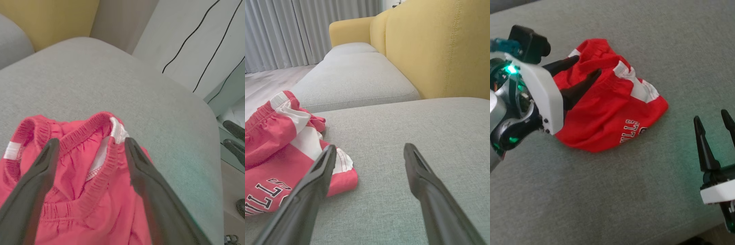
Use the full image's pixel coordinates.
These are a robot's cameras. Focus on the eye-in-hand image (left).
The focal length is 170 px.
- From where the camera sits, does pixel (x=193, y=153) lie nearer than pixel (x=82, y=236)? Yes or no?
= no
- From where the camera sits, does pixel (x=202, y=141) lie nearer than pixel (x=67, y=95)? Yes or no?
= no
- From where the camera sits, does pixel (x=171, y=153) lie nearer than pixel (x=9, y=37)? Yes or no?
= yes
